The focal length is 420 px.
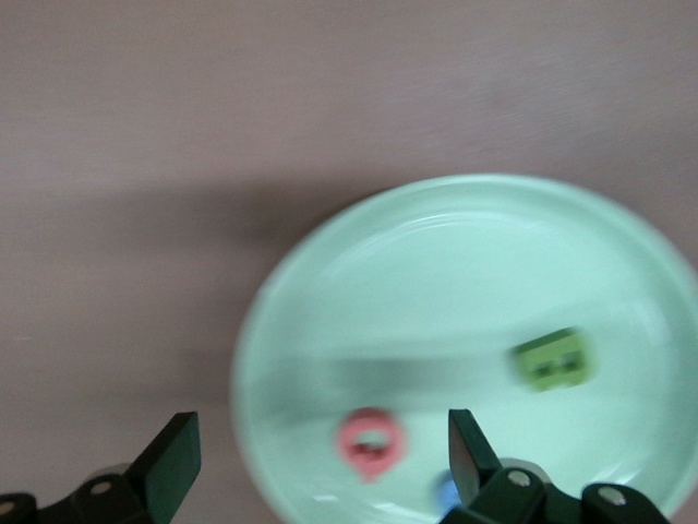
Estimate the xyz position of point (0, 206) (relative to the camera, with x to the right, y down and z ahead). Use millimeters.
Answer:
(-166, -27, 197)

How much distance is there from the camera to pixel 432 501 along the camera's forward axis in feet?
0.69

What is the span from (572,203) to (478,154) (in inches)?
1.70

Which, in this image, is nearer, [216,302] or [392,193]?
[392,193]

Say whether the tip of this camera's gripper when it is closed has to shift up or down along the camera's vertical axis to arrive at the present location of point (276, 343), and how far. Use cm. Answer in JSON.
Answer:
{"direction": "up", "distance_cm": 2.3}

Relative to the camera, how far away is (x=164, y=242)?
19.6 centimetres

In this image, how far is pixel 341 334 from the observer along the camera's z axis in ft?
0.64

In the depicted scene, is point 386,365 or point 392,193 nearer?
point 392,193

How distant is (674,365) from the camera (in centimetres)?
17.0

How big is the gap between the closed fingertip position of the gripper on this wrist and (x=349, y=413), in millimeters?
44

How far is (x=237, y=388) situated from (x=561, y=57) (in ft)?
0.67

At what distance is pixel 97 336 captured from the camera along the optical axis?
210mm

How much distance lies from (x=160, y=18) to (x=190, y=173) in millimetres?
63

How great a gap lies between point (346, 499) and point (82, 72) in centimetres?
23.3

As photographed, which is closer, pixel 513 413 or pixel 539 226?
pixel 539 226

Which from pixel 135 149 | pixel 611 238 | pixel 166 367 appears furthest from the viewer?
pixel 166 367

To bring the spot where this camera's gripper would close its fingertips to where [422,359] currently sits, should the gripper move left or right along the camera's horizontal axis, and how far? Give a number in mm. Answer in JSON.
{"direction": "right", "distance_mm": 44}

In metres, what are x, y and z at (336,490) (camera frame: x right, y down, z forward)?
(-0.008, 0.114, 0.210)

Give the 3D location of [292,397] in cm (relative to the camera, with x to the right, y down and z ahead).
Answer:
(-2.8, 6.4, 20.2)

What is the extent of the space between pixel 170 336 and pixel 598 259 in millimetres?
196

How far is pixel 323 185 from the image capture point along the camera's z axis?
7.25 inches

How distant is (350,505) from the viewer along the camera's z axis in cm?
21.1

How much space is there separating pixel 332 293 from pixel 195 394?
91mm

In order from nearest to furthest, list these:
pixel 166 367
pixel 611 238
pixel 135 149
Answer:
pixel 611 238, pixel 135 149, pixel 166 367

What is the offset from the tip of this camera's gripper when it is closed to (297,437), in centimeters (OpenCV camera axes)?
(-1.6, 2.5, 4.2)

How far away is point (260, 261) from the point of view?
0.637ft

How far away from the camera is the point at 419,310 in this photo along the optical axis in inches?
7.48
